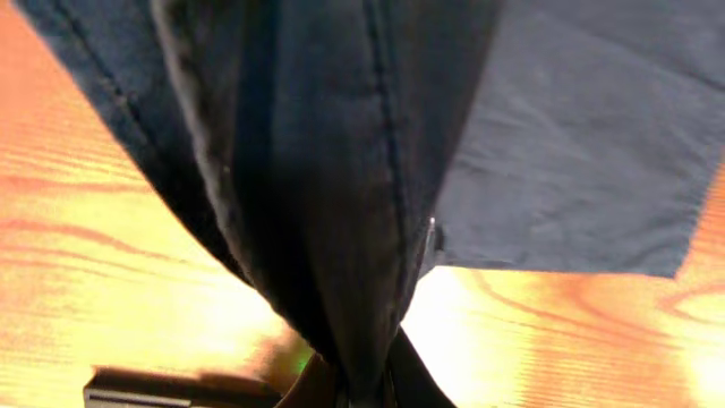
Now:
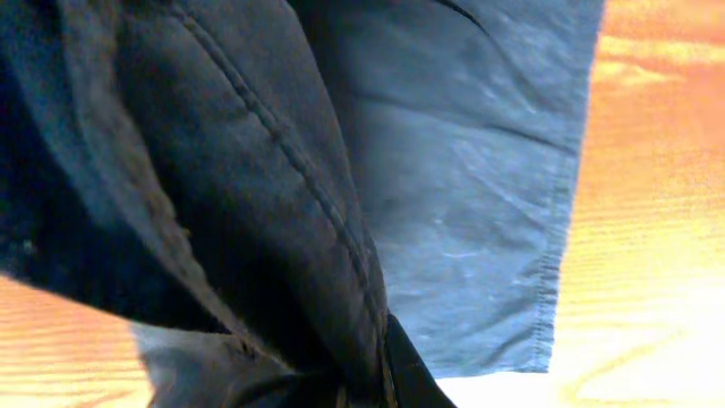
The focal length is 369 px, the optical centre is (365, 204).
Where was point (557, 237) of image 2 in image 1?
[710, 171]
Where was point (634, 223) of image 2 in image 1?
out of view
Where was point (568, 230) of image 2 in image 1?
[718, 169]
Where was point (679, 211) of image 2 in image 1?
out of view
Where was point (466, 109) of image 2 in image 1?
[677, 50]
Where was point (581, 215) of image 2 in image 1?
out of view
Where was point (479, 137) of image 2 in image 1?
[679, 76]
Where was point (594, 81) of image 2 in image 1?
out of view
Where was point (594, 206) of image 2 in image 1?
out of view
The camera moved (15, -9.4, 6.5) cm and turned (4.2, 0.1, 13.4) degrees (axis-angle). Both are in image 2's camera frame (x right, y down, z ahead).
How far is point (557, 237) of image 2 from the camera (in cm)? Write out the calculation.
Same point in image 1: (710, 171)
Lens distortion: small
With the camera's turn undone = (710, 171) rotated by (-4.2, -0.1, -13.4) degrees = (691, 120)
Parallax in x = 691 - 557 = 134 px
Pixels from centre = 691 - 365 = 326 px
Depth = (focal length * move right - pixels from centre * move ahead) / parallax = (369 * 15 - 326 * 6.5) / 134 = (5535 - 2119) / 134 = 3416 / 134 = 25.5 cm
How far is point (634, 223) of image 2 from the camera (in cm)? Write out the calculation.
Same point in image 1: out of view, so can't triangulate
Depth by eye ≈ 25.1 cm
